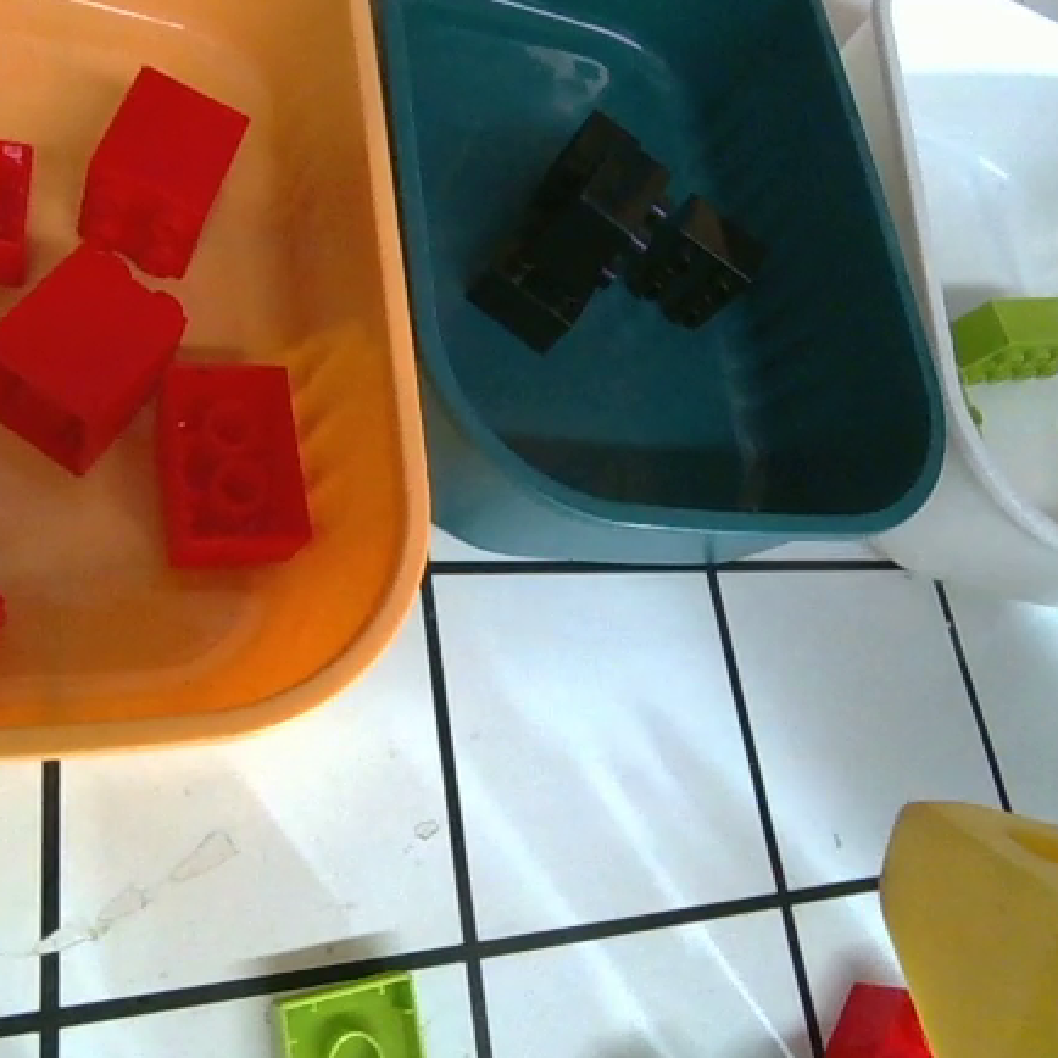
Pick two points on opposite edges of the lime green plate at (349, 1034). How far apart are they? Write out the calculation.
Real size: about 3.2 cm
Opposite edges: (280, 1043), (418, 1024)
Apparent size = sqrt((418 - 280)^2 + (1043 - 1024)^2) = 139 px
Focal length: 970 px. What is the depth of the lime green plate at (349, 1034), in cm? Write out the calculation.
Distance = focal length * real size / apparent size = 970 * 3.2 / 139 = 22.3 cm
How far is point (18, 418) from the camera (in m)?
0.233
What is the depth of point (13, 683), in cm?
22.2
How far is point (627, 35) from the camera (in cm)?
37.5
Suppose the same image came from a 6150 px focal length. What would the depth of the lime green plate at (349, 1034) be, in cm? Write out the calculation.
Distance = focal length * real size / apparent size = 6150 * 3.2 / 139 = 141.6 cm
